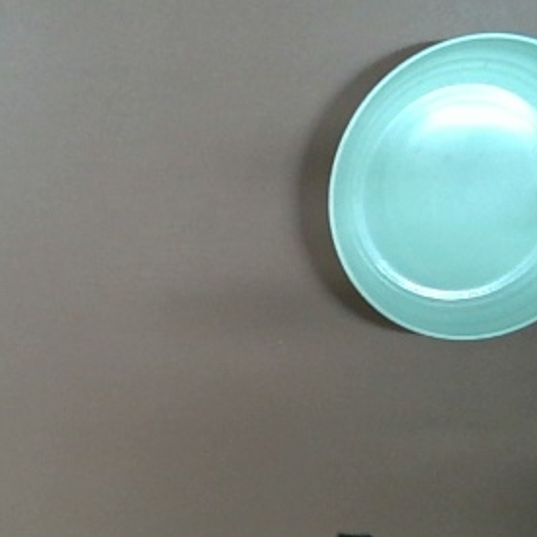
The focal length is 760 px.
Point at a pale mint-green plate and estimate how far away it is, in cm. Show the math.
Pixel: (477, 192)
Edge pixels: (428, 334), (527, 38)
Size in pixels = √((527 - 428)² + (334 - 38)²) = 312 px
True size ≈ 19.8 cm
Depth = focal length · true size / size in pixels = 760 · 19.8 / 312 = 48.2 cm
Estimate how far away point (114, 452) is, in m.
0.545
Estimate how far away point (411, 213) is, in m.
0.509
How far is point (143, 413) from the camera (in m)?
0.539
